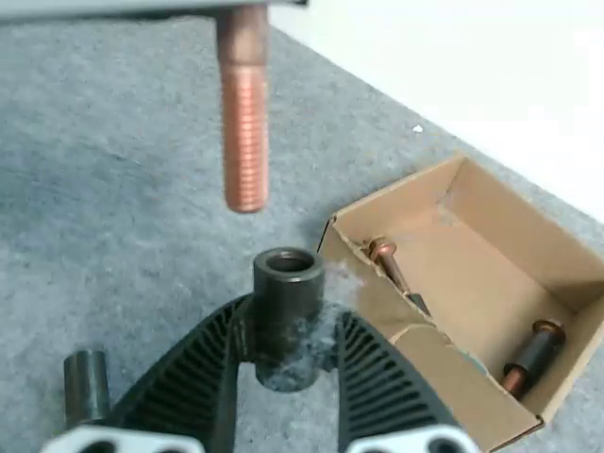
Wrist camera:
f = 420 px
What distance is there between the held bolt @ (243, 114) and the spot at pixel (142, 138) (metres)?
The distance is about 0.280 m.
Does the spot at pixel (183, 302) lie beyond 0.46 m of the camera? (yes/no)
no
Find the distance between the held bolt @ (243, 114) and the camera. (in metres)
0.093 m from the camera.
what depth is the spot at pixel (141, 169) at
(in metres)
Somewhere near 0.317 m.
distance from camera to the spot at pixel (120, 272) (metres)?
0.255 m from the camera.
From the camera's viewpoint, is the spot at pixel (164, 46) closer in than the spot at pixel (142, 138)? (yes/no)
no
